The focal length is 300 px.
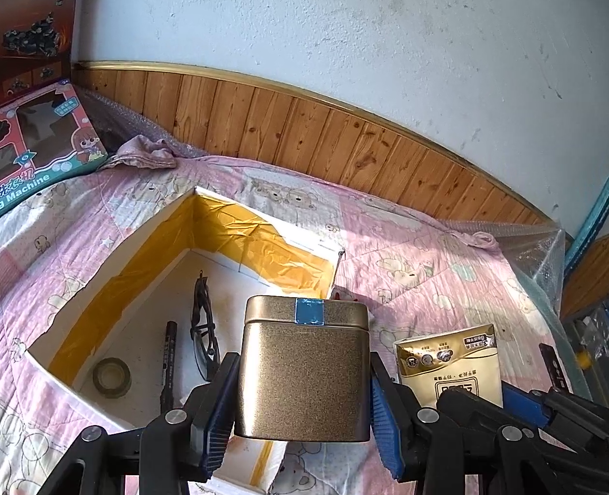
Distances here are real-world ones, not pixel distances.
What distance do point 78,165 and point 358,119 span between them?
2.052ft

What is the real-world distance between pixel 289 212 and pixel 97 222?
393 millimetres

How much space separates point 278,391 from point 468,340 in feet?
0.311

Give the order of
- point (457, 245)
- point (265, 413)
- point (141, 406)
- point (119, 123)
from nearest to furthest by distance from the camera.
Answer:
point (265, 413) → point (141, 406) → point (119, 123) → point (457, 245)

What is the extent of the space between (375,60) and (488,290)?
0.655m

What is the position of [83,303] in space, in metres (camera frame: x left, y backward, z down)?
(0.215, -0.225, 0.047)

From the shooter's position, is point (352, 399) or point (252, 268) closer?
point (352, 399)

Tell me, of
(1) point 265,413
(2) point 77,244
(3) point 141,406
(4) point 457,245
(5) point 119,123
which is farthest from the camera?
(4) point 457,245

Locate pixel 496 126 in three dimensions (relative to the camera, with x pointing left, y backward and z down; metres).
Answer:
(-0.534, -0.658, -0.358)

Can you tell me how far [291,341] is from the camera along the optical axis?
0.097 meters

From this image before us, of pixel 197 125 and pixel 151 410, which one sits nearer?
pixel 151 410

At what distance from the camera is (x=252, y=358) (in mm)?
94

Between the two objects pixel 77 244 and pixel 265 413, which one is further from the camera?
pixel 77 244

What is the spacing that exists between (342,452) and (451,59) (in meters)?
0.822

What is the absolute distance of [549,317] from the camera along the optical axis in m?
0.748

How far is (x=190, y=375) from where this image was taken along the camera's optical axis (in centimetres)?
30.7

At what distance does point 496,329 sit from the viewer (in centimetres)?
57.5

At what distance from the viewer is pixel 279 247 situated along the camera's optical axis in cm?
41.1

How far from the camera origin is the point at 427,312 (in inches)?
20.99

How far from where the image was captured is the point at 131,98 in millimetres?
591

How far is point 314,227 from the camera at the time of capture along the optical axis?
0.622 metres

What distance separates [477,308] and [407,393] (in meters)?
0.649

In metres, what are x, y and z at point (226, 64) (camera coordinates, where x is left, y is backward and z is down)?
(0.175, -0.579, -0.430)
